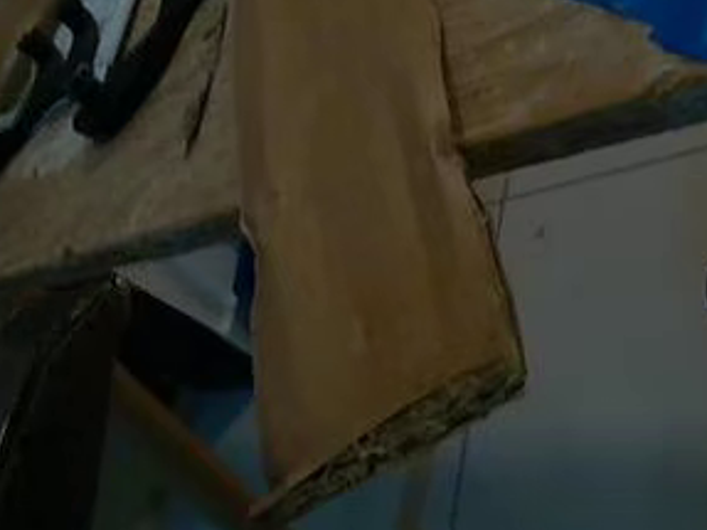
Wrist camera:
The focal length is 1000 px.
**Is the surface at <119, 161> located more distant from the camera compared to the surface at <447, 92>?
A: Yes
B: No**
A

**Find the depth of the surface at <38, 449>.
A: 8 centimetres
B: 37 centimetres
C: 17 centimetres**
A

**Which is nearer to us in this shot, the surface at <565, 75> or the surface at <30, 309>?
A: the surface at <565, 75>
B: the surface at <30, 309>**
B

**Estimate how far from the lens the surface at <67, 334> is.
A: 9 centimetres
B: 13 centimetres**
A

